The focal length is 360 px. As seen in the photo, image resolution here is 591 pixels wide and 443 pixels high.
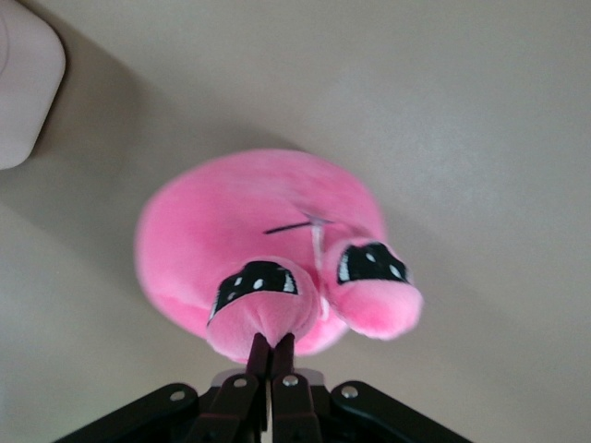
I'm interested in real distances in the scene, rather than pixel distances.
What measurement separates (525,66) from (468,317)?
0.29m

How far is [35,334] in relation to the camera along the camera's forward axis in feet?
1.76

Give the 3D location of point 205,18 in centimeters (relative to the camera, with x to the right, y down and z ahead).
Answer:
(-10.5, -23.2, 40.3)

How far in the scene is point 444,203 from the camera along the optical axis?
41.1 cm

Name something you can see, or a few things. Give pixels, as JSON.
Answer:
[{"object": "toy", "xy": [258, 240]}]

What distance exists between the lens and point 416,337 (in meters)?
0.45

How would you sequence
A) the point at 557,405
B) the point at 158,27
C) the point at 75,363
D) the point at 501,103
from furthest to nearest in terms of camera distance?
the point at 75,363
the point at 557,405
the point at 158,27
the point at 501,103

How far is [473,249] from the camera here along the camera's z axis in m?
0.42

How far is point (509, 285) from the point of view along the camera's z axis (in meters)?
0.42

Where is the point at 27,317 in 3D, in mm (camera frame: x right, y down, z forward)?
(-406, 141, 531)

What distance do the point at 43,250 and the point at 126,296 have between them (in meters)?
0.14

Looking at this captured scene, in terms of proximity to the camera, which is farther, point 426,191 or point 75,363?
point 75,363

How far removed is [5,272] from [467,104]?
65.9cm

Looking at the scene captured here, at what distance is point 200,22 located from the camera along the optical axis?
1.328 feet

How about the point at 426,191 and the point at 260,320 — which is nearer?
the point at 260,320

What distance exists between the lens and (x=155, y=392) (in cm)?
11.2

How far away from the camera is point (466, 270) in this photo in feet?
1.39

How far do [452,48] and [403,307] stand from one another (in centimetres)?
31.6
